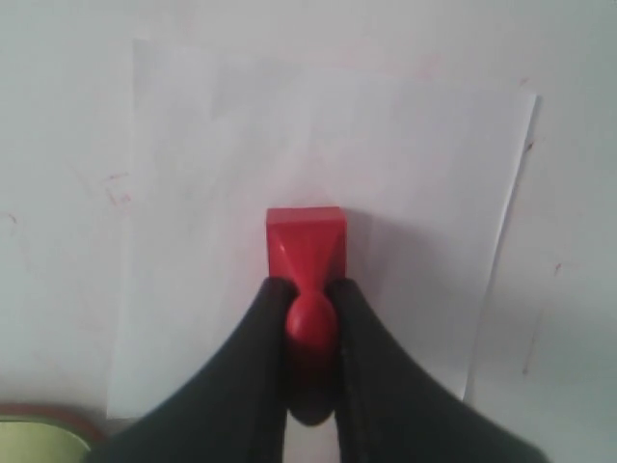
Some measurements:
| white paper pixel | (193,146) |
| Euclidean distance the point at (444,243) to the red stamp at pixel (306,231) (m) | 0.04 |
